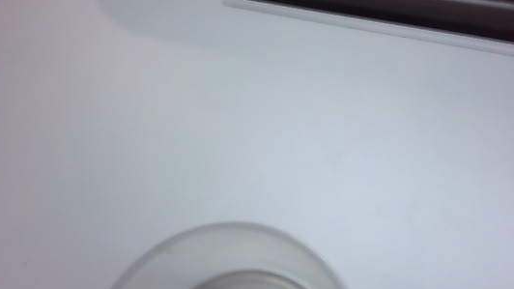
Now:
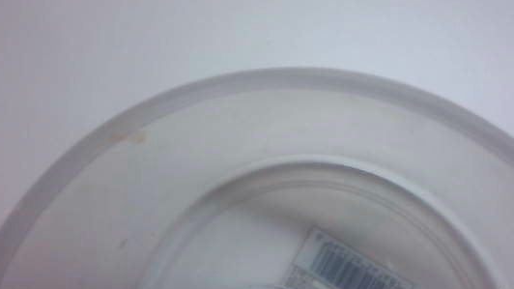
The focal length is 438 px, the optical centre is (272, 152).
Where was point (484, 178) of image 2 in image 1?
[334, 276]
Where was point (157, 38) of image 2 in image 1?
[171, 204]
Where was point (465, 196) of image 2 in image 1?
[325, 286]
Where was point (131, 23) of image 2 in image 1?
[157, 196]
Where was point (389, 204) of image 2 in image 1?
out of view
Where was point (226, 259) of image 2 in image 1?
out of view
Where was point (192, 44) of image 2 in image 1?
[190, 208]
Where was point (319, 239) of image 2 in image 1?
out of view
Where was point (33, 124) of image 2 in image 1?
[96, 251]
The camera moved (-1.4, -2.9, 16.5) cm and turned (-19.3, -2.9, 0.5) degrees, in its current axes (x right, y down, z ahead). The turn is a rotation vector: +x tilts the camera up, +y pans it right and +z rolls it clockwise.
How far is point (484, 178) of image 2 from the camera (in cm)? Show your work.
In image 1: (334, 276)
Lens distortion: small
With the camera's turn undone = (334, 276) rotated by (19.3, 2.9, -0.5) degrees = (355, 125)
Parallax in x = 355 − 484 = -129 px
Pixels from centre = 355 − 272 = 83 px
Depth = (focal length × move right − pixels from centre × move ahead) / parallax = (438 × (-1.4) − 83 × 16.5) / (-129) = (-613.2 − 1369.5) / (-129) = -1982.7 / (-129) = 15.4 cm
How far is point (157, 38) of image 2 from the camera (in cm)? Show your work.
In image 1: (171, 204)
Lens distortion: small
With the camera's turn undone = (171, 204) rotated by (19.3, 2.9, -0.5) degrees = (193, 56)
Parallax in x = 193 − 157 = 36 px
Pixels from centre = 193 − 272 = -79 px
Depth = (focal length × move right − pixels from centre × move ahead) / parallax = (438 × (-1.4) − (-79) × 16.5) / 36 = (-613.2 − (-1303.5)) / 36 = 690.3 / 36 = 19.2 cm
